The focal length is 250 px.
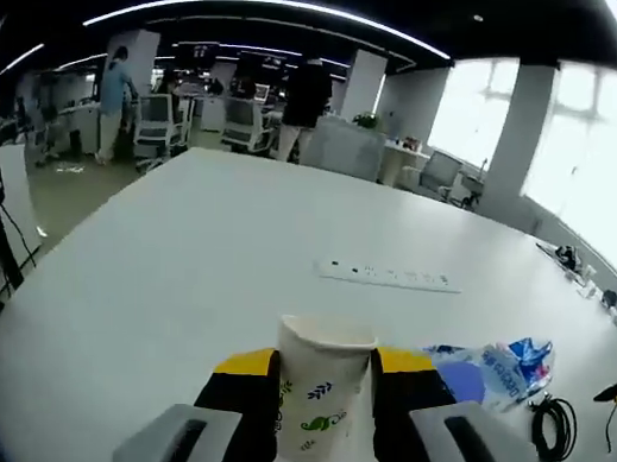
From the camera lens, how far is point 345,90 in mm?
4994

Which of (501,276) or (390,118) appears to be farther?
(390,118)

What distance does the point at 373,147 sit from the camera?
146.0cm

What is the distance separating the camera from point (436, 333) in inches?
11.99

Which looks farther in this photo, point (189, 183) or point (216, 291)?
point (189, 183)

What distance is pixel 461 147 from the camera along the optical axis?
3.05 metres

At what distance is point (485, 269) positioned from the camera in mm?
523

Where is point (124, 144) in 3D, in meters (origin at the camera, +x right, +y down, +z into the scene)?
(-2.535, -1.195, 2.595)

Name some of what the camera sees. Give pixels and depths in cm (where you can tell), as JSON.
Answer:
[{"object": "power strip", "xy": [388, 274], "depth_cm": 40.9}, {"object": "coiled black cable", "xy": [548, 429]}, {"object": "blue plastic packet", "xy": [496, 369], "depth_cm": 22.5}, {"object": "round white table", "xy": [175, 266], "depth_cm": 31.2}]

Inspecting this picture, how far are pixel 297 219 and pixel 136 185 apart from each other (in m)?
0.40

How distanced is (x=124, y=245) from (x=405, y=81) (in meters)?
6.24

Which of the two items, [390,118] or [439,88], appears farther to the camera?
[390,118]

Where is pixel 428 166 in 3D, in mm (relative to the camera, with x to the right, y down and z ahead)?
(1441, -793, 2728)

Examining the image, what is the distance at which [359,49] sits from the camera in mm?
4471

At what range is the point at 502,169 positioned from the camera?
7.345 feet

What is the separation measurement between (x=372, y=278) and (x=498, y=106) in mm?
3521

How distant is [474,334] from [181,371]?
15.99 inches

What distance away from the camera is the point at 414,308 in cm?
34.7
